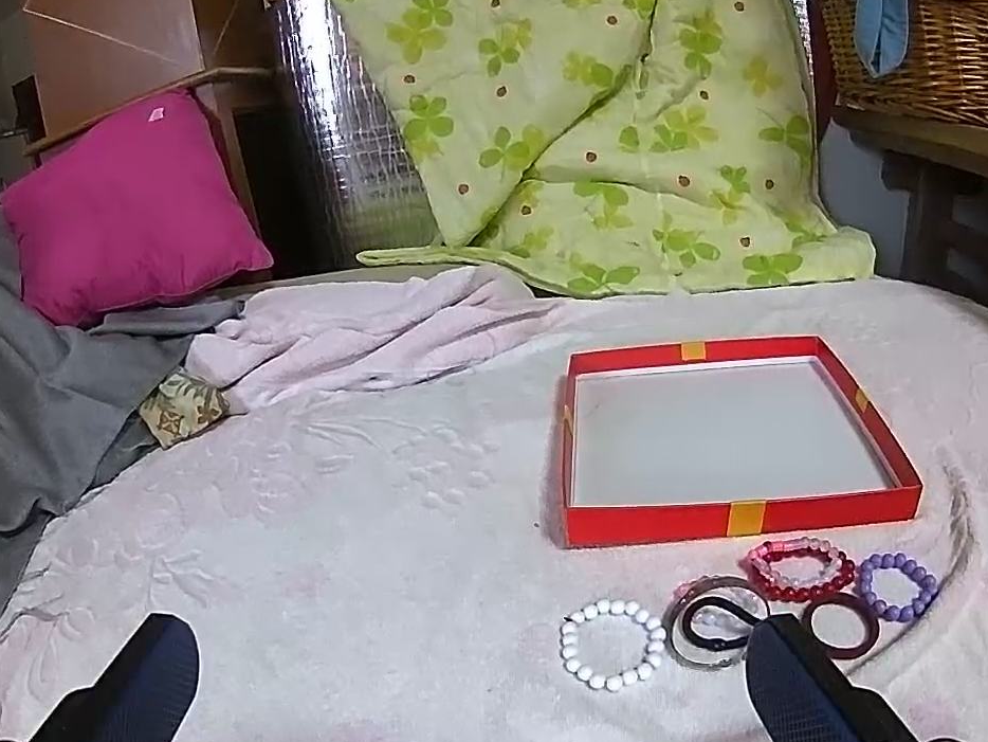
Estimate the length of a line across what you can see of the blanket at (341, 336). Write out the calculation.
Real size ≈ 50.4 cm
Opposite edges: (187, 360), (557, 304)
Size in the image = √((557 - 187)² + (360 - 304)²) = 374 px
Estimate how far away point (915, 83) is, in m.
0.66
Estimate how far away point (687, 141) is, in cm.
100.1
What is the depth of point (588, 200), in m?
1.03
